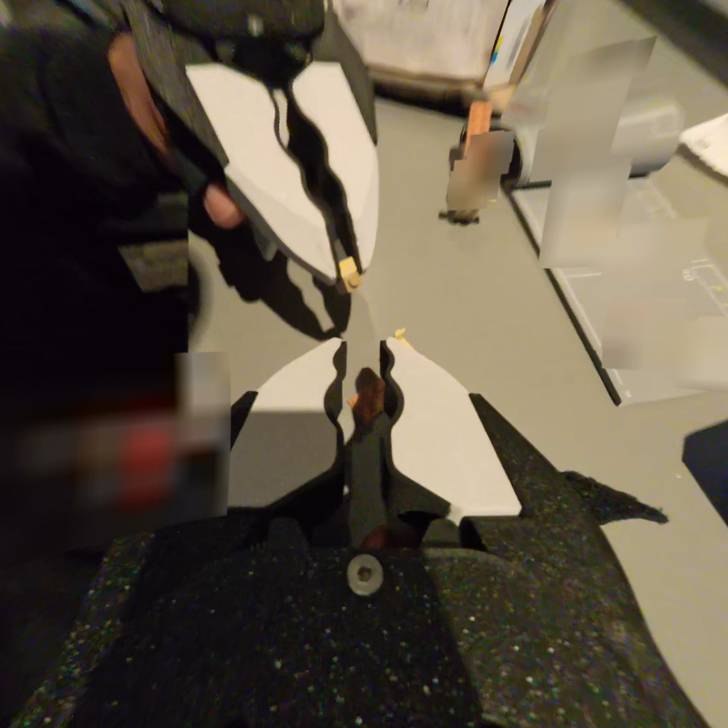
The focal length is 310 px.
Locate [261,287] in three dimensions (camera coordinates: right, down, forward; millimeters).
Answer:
(-71, -53, 213)

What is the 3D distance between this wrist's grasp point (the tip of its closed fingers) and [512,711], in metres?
0.120

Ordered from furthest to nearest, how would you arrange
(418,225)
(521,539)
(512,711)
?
(418,225)
(521,539)
(512,711)

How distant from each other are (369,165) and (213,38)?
7.4 centimetres

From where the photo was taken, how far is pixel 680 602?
144mm

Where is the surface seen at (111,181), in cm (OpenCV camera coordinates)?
(-16.1, -11.6, 19.4)

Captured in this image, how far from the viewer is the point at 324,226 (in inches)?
4.71

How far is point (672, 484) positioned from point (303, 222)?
23.0 cm

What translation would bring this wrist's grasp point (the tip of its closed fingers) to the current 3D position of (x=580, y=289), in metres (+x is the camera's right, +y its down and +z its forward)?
(0.152, -0.043, 0.070)

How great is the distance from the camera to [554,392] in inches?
7.33

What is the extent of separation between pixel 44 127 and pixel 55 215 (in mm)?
46

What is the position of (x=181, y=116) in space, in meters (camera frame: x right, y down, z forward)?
(-0.066, -0.090, 0.111)

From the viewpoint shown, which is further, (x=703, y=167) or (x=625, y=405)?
(x=703, y=167)

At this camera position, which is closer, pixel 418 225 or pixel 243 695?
pixel 243 695

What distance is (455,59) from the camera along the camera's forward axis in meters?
0.303

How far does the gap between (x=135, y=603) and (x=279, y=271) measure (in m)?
0.201

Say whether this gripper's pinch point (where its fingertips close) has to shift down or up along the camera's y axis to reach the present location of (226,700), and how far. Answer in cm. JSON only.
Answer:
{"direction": "down", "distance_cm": 5.1}

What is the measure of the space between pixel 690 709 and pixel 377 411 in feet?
0.470

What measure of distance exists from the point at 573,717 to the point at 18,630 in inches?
7.00

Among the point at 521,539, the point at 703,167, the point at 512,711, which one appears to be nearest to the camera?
the point at 512,711

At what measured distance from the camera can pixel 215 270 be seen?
8.57 inches

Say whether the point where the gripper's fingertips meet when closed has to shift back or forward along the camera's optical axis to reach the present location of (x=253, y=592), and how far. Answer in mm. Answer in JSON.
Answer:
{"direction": "back", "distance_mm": 97}

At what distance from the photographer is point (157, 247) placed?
3.819 feet

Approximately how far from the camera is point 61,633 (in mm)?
124

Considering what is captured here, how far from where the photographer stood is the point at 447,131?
0.291 metres

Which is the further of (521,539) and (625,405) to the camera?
(625,405)

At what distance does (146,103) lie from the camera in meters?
0.147
